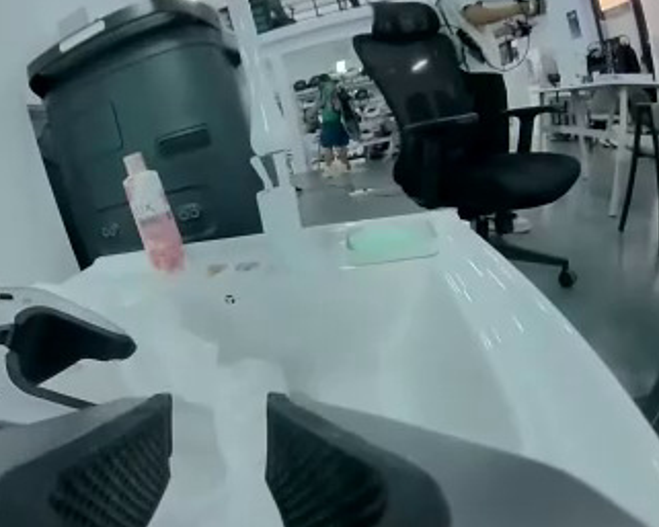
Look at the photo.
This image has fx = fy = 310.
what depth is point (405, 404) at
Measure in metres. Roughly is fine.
That's 0.38 m.
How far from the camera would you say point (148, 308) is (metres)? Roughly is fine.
Its depth is about 0.41 m.
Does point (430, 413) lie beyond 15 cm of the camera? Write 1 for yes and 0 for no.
1
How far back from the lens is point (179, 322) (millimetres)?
I'd estimate 427 mm.
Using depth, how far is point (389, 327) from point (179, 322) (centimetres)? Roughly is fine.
~30 cm
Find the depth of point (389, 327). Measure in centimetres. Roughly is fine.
Point (389, 327) sits about 44 cm away.
